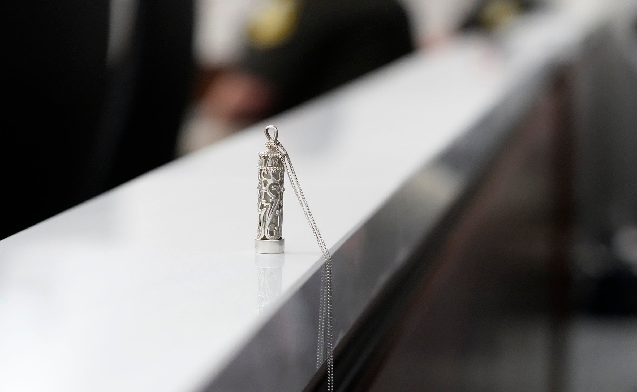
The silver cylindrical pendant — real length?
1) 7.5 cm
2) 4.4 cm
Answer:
2
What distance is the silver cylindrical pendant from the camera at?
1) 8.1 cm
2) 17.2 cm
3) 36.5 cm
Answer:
3
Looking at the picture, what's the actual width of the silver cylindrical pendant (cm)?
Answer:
0.8 cm
